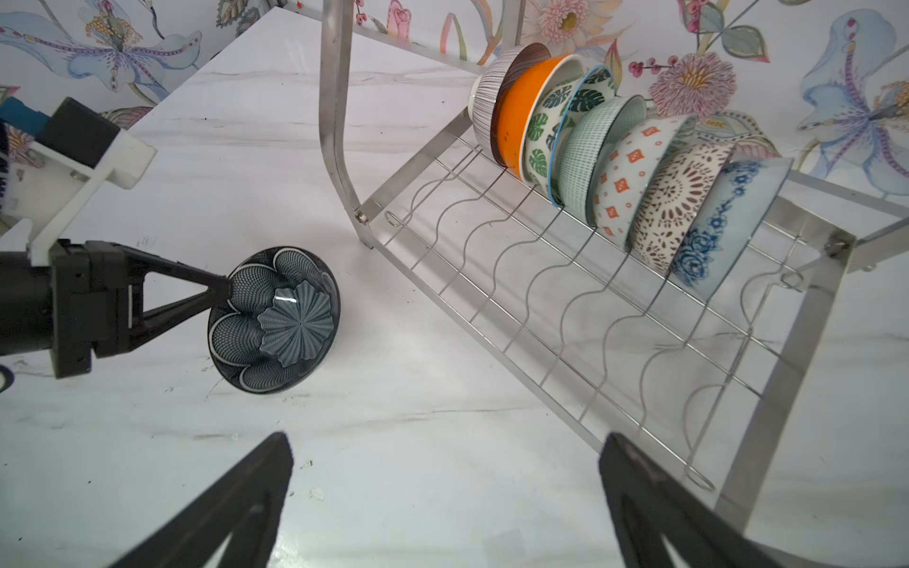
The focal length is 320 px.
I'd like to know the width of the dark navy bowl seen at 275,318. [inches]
~3.6 inches
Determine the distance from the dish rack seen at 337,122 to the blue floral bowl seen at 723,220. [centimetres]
~29.0 centimetres
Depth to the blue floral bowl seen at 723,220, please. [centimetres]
~23.0 centimetres
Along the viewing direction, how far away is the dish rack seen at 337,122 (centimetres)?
~23.5 centimetres
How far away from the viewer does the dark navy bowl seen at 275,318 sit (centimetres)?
~29.7 centimetres
